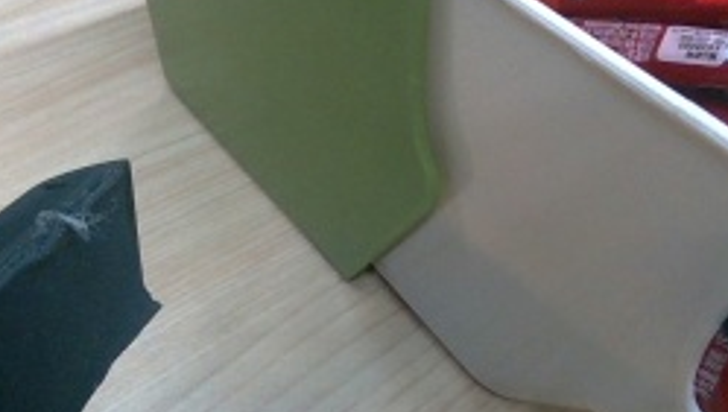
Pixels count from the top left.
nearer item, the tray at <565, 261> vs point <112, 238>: point <112, 238>
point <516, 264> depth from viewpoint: 123 mm
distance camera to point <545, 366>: 139 mm
